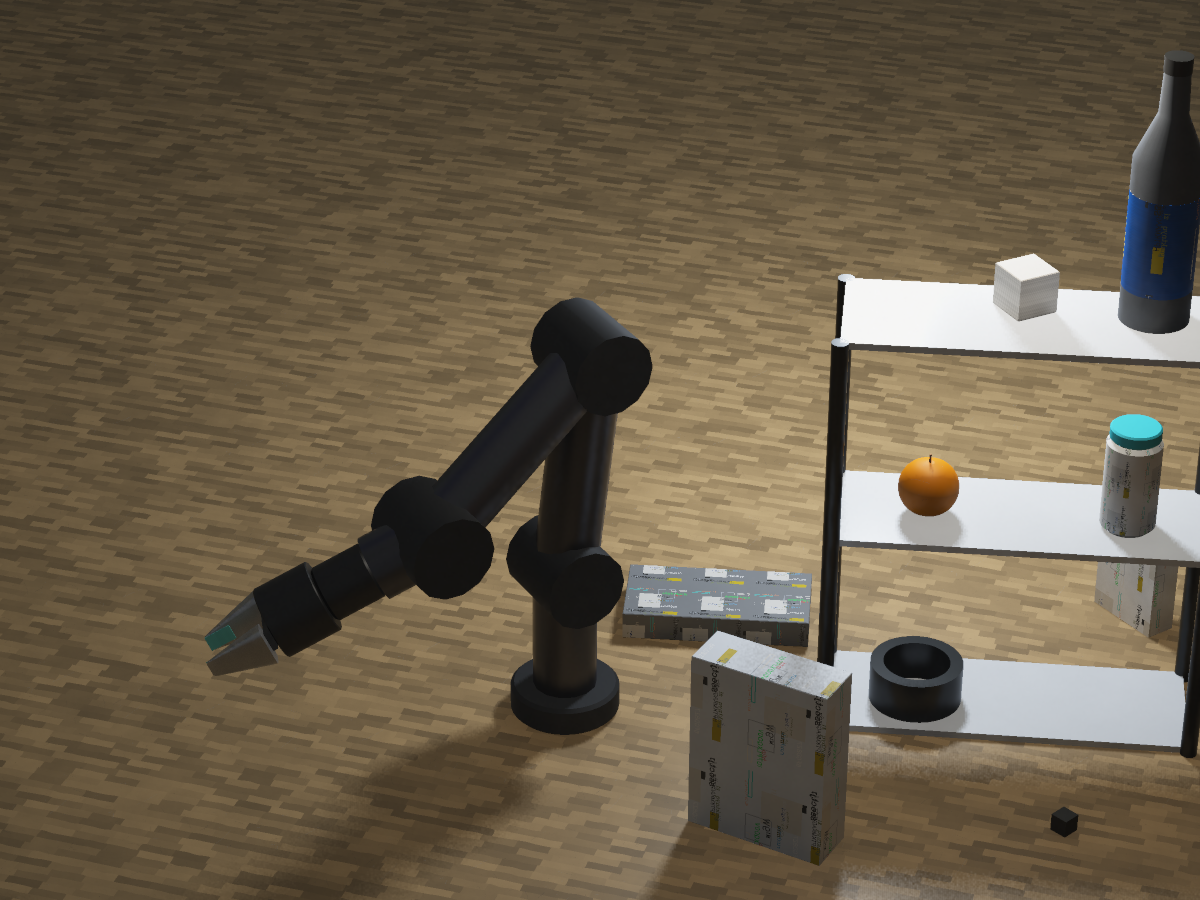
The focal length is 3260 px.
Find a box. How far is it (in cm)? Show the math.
Pixel: (768, 747)
Opposite edges: (689, 744), (847, 752)
Apparent span = sqrt((847 - 689)**2 + (752 - 744)**2) = 158 px
Actual span ~ 17.2 cm
Depth = focal length * actual span / apparent span = 3260 * 17.2 / 158 = 354.9 cm
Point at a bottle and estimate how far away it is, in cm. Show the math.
Pixel: (1163, 211)
Opposite edges: (1152, 333), (1179, 50)
Apparent span = sqrt((1179 - 1152)**2 + (333 - 50)**2) = 284 px
Actual span ~ 30.8 cm
Depth = focal length * actual span / apparent span = 3260 * 30.8 / 284 = 353.5 cm
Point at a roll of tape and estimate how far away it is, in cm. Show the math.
Pixel: (915, 693)
Opposite edges: (869, 676), (961, 681)
Apparent span = sqrt((961 - 869)**2 + (681 - 676)**2) = 92 px
Actual span ~ 10.3 cm
Depth = focal length * actual span / apparent span = 3260 * 10.3 / 92 = 365.0 cm
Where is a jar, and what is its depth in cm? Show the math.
Pixel: (1131, 476)
Opposite edges: (1125, 537), (1137, 415)
Apparent span = sqrt((1137 - 1125)**2 + (537 - 415)**2) = 123 px
Actual span ~ 13.5 cm
Depth = focal length * actual span / apparent span = 3260 * 13.5 / 123 = 357.8 cm
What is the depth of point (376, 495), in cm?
411.5
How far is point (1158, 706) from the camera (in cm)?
369.8
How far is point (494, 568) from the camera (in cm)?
396.5
